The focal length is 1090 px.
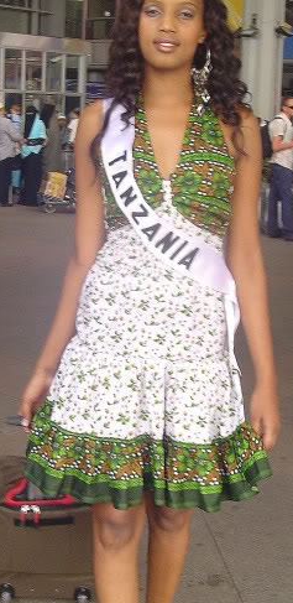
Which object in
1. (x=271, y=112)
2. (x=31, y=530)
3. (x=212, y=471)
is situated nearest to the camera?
(x=212, y=471)

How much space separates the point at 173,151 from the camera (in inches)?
103

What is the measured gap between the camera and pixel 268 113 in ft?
59.1

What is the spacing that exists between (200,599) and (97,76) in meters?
23.5

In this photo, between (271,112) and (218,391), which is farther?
(271,112)

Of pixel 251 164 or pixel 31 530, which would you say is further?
pixel 31 530

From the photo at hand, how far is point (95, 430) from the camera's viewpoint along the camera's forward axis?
254 cm

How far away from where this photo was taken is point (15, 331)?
314 inches

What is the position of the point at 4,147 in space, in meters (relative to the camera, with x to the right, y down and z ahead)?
(-2.22, -2.39, 17.08)

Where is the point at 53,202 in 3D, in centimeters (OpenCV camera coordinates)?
(-145, -154, 1708)

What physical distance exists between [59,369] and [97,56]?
2461 cm

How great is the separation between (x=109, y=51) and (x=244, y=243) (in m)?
0.59

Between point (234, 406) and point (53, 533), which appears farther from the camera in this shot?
point (53, 533)

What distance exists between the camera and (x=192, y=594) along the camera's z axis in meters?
3.67

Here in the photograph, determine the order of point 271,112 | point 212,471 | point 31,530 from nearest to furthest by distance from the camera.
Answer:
point 212,471 → point 31,530 → point 271,112

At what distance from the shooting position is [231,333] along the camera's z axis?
271 centimetres

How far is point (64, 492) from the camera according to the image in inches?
100

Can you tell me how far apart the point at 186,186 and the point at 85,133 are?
0.30 metres

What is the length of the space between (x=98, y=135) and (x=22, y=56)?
1784cm

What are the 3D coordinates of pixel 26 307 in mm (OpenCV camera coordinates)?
(-977, 50, 8916)

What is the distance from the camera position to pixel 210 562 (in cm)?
393

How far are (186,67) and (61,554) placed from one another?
162cm

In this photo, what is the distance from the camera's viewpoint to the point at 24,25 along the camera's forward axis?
26849 mm
